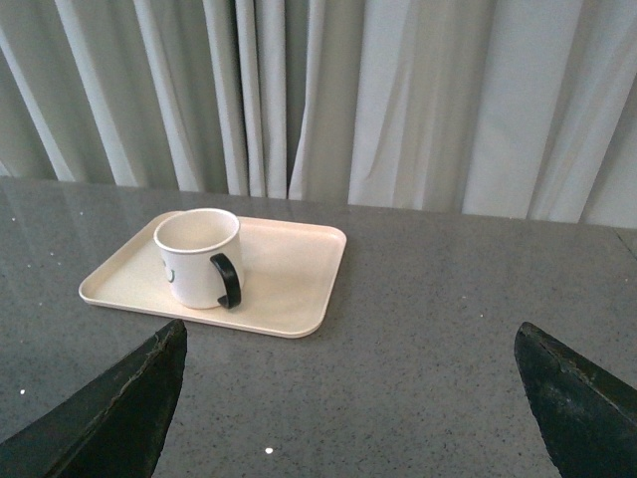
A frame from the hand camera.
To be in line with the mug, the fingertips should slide 16 centimetres left.
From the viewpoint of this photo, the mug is 50 centimetres away.
